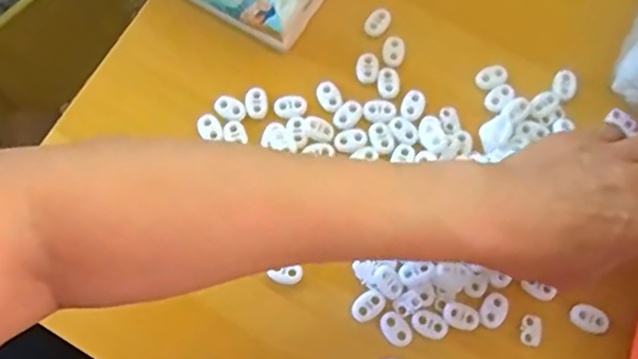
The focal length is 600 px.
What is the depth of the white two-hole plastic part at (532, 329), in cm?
37.4
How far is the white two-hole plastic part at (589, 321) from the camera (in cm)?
37.4
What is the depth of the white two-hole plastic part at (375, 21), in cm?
43.5
